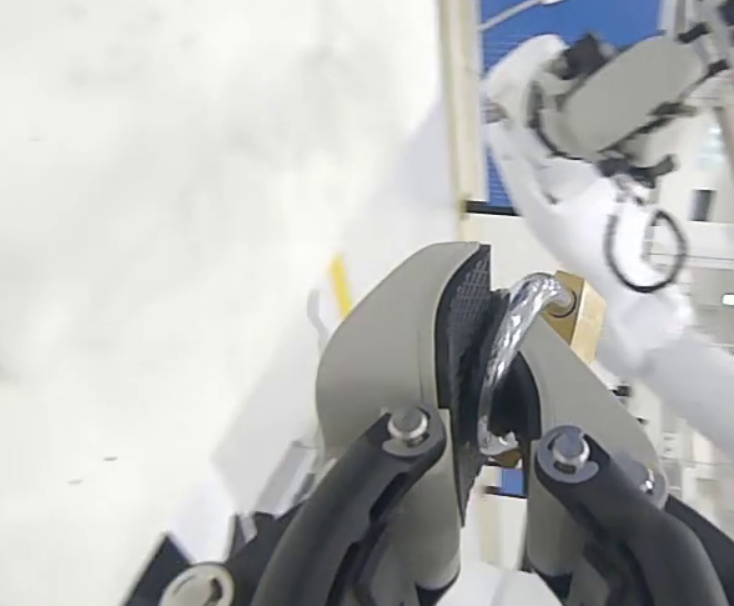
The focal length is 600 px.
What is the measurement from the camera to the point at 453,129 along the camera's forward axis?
338.4 cm

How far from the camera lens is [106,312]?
0.284m

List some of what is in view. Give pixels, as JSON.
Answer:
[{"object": "silver shackle", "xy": [527, 300]}]

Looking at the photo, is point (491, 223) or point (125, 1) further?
point (491, 223)

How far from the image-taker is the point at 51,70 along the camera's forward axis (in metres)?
0.237

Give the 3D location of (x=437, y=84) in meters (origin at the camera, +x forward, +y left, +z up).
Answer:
(0.747, -0.087, 0.274)

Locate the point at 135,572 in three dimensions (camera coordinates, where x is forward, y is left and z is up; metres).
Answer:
(0.327, 0.115, -0.136)

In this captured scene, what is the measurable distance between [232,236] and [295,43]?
13.3cm

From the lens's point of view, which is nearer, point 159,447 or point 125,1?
point 125,1

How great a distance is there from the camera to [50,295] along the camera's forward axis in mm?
255

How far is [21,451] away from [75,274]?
0.229ft

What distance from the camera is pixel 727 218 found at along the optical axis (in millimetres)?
9216

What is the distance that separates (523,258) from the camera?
3.954m

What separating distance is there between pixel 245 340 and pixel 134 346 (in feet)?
0.329

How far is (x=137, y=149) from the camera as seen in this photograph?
0.927 feet

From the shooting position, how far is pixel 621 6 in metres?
2.569

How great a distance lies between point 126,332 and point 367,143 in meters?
0.311
